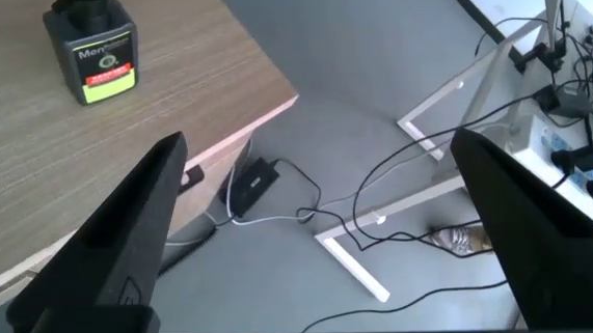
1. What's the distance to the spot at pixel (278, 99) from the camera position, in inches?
18.1 inches
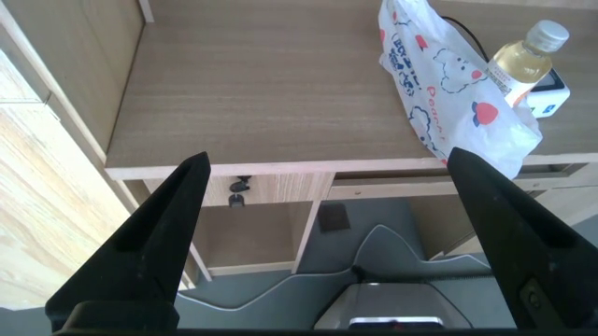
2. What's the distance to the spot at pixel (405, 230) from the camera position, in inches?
46.3 inches
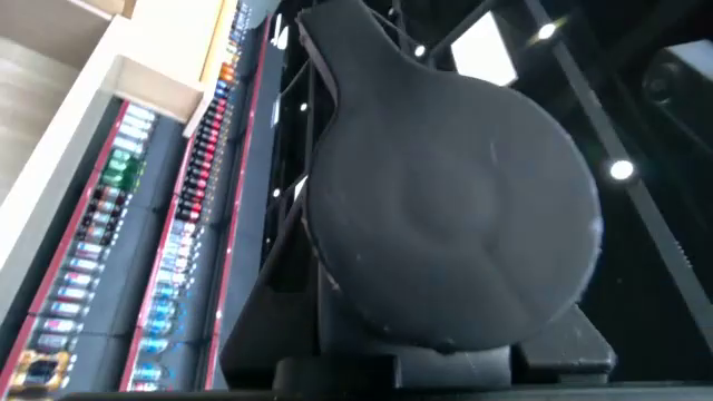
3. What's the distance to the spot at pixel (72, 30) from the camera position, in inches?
25.1 inches
